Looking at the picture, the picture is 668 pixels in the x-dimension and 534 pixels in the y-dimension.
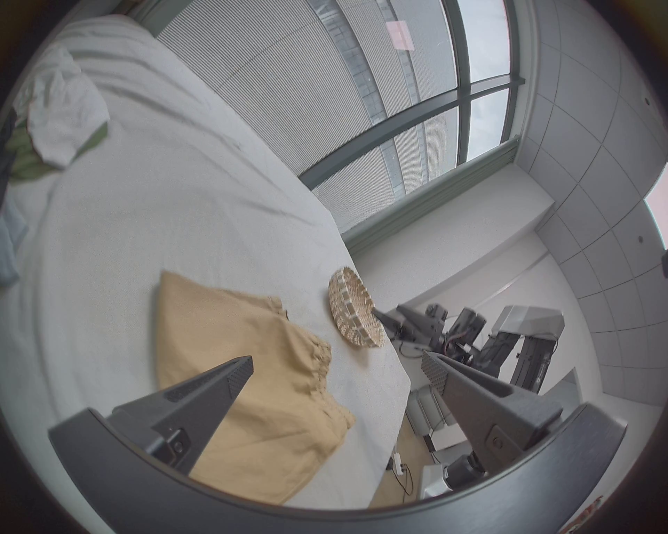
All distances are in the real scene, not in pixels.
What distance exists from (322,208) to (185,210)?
1160 mm

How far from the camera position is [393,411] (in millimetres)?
500

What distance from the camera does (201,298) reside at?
0.556 feet

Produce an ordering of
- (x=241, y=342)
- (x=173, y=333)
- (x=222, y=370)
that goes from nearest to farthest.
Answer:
(x=222, y=370)
(x=173, y=333)
(x=241, y=342)

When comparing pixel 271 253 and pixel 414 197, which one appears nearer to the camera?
pixel 271 253

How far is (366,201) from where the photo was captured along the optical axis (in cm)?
166.3

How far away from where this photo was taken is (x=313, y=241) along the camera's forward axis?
0.708 m

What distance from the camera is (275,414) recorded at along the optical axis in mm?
146

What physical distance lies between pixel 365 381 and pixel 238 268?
0.440 metres

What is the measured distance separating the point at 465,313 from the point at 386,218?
62.59 inches

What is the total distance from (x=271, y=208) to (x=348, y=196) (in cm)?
118.3

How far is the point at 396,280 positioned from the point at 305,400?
1825mm

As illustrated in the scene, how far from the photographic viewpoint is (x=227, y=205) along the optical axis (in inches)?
12.54

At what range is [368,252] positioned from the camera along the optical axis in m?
2.076

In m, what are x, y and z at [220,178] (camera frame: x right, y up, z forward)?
(-0.249, 0.195, 0.331)

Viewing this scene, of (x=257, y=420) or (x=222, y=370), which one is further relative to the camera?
(x=257, y=420)

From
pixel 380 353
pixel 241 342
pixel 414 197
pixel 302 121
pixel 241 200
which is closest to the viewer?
pixel 241 342

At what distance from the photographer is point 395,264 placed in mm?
1931

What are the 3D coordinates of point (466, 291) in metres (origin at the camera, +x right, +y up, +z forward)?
(1.778, -0.324, 2.063)

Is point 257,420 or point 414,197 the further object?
point 414,197

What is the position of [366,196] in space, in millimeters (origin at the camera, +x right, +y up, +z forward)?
(313, 665, 1607)

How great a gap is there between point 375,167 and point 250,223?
4.450ft

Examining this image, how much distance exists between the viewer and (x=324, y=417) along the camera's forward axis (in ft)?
0.655
